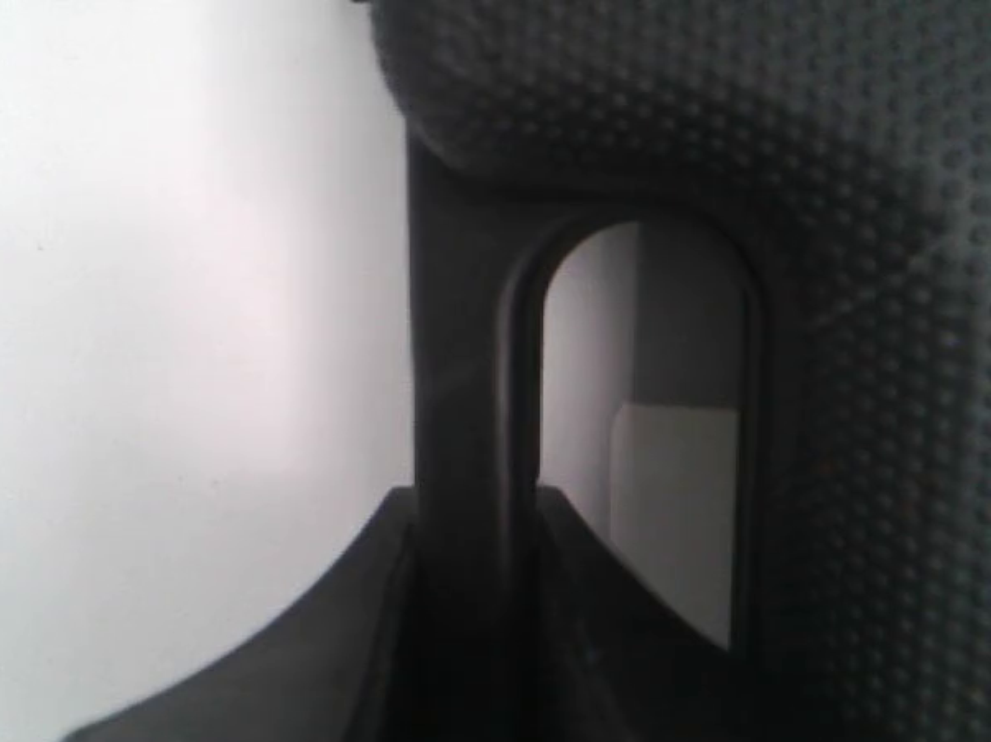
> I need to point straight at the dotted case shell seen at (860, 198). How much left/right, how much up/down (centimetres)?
right 3.1 cm, up 6.3 cm
